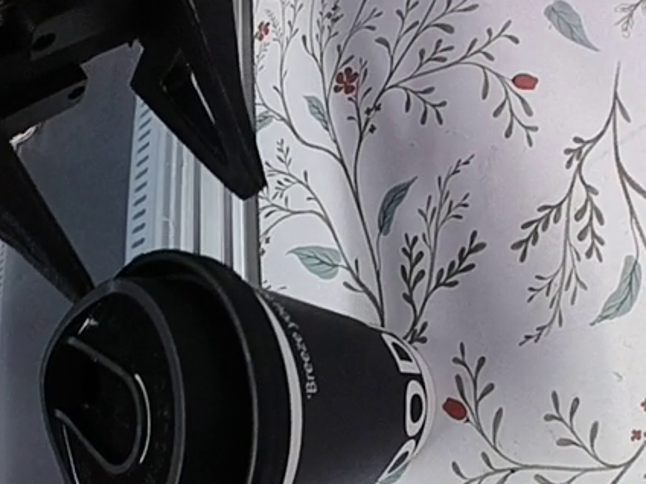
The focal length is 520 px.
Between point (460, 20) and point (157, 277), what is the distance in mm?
182

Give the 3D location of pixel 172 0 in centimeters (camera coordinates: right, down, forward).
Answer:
(-4.8, -8.2, 15.6)

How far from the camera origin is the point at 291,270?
25.6 cm

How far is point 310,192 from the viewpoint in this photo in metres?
0.260

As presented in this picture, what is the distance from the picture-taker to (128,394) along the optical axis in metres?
0.114

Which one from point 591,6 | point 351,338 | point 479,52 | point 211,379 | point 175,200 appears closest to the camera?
point 211,379

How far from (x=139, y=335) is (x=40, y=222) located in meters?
0.046

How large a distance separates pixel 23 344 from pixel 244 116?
0.453 metres

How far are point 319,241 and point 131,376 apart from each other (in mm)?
146

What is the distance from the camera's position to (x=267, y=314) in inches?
4.79

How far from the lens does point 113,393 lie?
0.119 meters

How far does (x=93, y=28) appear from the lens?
147mm

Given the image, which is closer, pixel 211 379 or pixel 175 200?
pixel 211 379

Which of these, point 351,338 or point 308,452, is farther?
point 351,338

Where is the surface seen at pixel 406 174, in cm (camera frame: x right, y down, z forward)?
(3.6, -3.0, 22.5)

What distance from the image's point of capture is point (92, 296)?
0.409 ft

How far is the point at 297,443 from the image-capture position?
4.43 inches

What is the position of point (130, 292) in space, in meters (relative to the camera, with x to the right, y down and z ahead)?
(-0.046, 0.012, 0.117)

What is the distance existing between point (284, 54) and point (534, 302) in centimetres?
20.4

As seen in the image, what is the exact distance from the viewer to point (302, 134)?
0.272m

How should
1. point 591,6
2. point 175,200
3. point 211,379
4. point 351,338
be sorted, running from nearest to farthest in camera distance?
point 211,379
point 351,338
point 591,6
point 175,200

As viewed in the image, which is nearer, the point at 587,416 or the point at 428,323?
the point at 587,416

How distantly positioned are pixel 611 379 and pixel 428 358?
0.073 meters
